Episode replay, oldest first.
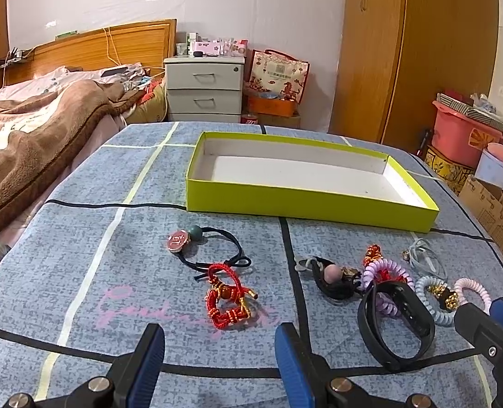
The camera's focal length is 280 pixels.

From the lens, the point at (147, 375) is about 7.6 cm away.
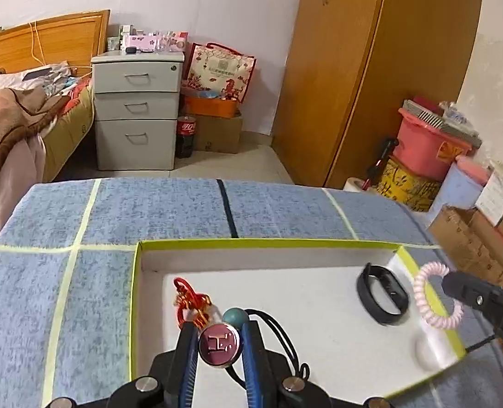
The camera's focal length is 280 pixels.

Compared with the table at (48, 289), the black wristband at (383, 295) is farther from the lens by 8.2 cm.
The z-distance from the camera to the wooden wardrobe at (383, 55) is 85.5 cm.
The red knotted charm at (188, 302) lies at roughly 18.9 cm from the camera.
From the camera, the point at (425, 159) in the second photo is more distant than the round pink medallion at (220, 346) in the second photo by 81.8 cm.
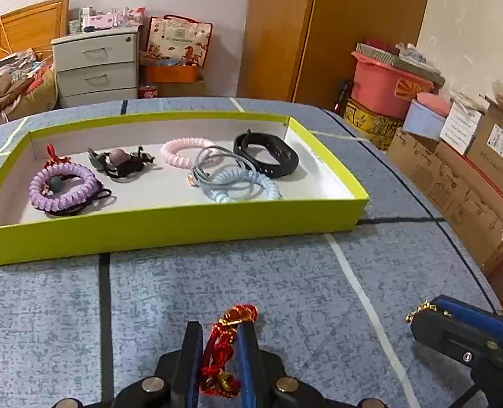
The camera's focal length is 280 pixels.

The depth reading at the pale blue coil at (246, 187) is 22.7 cm.
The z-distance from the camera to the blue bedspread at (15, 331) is 9.8 cm.
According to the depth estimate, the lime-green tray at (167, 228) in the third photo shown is 15.5 cm from the camera.
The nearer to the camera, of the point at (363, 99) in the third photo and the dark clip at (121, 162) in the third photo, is the dark clip at (121, 162) in the third photo.
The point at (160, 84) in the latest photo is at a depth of 140.8 cm.
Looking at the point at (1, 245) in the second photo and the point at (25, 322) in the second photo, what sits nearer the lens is the point at (25, 322) in the second photo.
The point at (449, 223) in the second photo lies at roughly 64.1 cm from the camera.
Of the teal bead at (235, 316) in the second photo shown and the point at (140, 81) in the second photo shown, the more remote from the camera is the point at (140, 81) in the second photo shown.
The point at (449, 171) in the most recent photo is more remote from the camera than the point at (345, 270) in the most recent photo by 37.3 cm.
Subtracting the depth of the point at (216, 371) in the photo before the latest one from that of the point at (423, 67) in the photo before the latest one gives 72.4 cm.
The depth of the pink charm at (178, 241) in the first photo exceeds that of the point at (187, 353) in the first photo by 7.4 cm.
